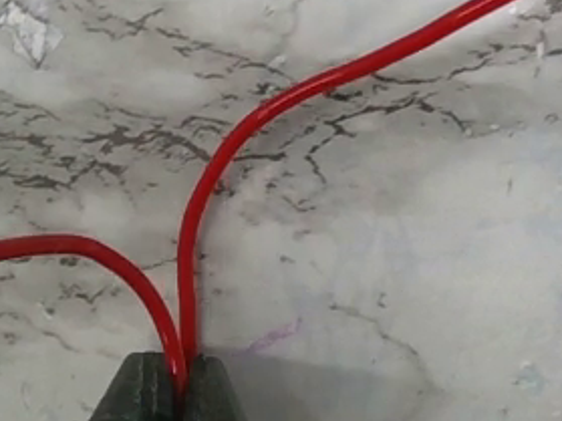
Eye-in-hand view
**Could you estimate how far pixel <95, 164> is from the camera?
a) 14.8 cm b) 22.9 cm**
a) 14.8 cm

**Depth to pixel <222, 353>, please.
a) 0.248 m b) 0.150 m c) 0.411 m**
b) 0.150 m

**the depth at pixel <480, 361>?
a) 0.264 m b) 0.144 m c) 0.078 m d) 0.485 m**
b) 0.144 m

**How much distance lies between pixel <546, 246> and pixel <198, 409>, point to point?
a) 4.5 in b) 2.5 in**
b) 2.5 in

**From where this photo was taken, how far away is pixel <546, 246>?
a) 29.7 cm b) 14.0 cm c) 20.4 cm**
b) 14.0 cm

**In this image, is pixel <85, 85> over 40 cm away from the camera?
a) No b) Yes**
a) No

